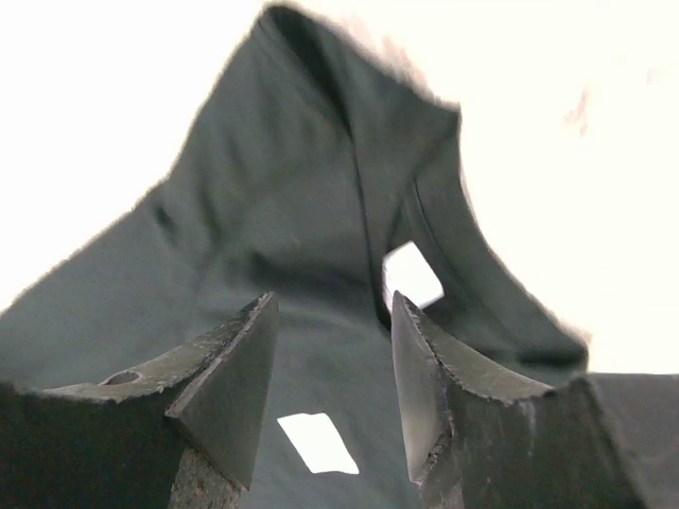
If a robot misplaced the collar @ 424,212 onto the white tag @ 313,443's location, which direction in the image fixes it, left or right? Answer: right
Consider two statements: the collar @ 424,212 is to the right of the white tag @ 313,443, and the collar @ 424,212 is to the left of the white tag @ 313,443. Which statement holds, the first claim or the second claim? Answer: the first claim
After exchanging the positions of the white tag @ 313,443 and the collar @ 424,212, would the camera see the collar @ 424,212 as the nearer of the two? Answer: no
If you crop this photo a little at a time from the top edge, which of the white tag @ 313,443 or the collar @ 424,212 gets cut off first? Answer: the collar
